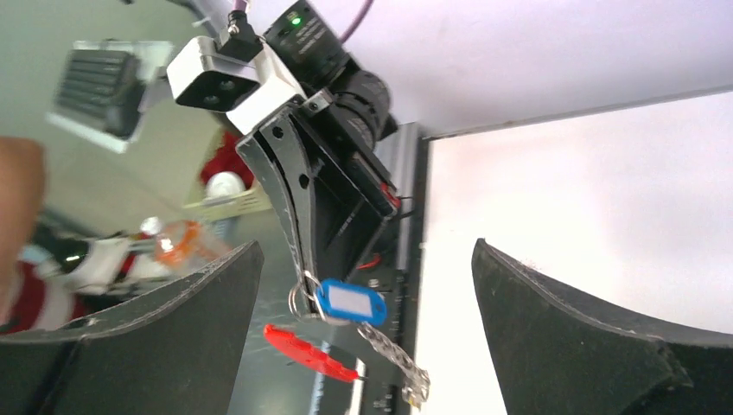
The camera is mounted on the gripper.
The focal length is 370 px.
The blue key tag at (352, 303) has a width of 2 centimetres.
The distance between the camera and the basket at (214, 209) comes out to 88 centimetres.
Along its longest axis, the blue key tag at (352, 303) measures 4 centimetres.
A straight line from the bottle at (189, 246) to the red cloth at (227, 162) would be 30 centimetres long.
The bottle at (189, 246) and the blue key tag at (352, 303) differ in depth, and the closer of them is the blue key tag.
